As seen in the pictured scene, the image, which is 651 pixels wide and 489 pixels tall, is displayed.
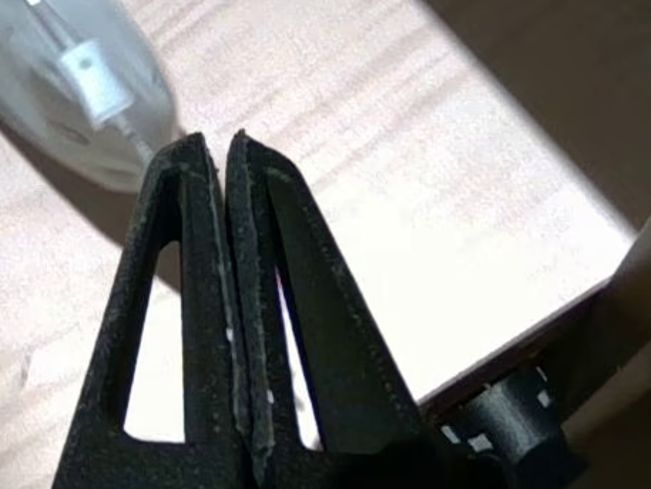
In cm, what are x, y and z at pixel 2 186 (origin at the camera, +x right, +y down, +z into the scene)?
(-10.8, -2.0, 29.5)

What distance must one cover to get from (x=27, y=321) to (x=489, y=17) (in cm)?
17.4

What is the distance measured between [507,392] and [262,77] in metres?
0.12

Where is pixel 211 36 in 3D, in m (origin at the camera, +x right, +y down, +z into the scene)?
(-0.039, -0.070, 0.306)

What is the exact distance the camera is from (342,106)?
0.965 feet

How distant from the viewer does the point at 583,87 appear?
0.29m

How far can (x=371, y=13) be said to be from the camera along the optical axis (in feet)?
1.00

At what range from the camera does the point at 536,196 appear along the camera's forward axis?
0.28 meters

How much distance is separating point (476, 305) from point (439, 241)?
2.1 centimetres

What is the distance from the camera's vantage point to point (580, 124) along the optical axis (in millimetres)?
286

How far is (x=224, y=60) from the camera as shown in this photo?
0.30 meters

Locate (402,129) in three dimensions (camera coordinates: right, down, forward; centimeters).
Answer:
(2.2, -3.6, 29.0)

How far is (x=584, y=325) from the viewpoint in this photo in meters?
0.30

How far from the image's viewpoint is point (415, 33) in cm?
30.0

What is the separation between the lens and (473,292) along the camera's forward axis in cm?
27.2
